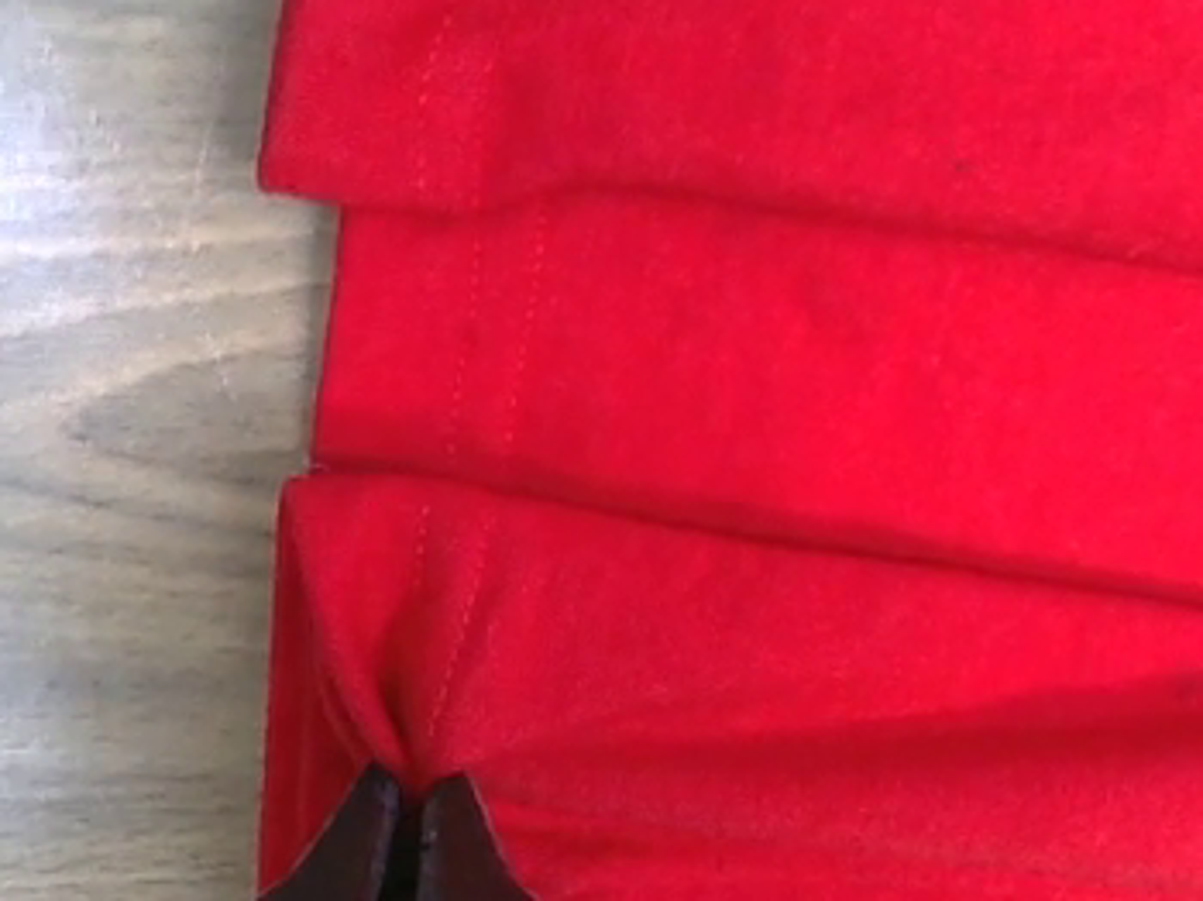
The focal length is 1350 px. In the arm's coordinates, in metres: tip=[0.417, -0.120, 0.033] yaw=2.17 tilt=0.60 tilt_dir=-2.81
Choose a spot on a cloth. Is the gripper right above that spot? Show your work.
Cloth: pixel (909, 476)
Where the gripper would land: (397, 753)
Error right in the picture ≈ 0.062 m
Error up in the picture ≈ 0.032 m
Picture right, in the arm's axes = (cos(yaw), sin(yaw)) = (cos(2.17), sin(2.17)) = (-0.564, 0.826)
Picture up, in the arm's axes = (-sin(yaw), cos(yaw)) = (-0.826, -0.564)
Move = error right · picture right + error up · picture up = 0.062 · (-0.564, 0.826) + 0.032 · (-0.826, -0.564) = (-0.061, 0.033) m
Target = tip + move = (0.417, -0.120) + (-0.061, 0.033) = (0.356, -0.087) m
Length of the move = √((-0.061)² + 0.033²) = 0.069 m
Lined up (within 0.02 m)? 0.069 ≥ 0.02, so no
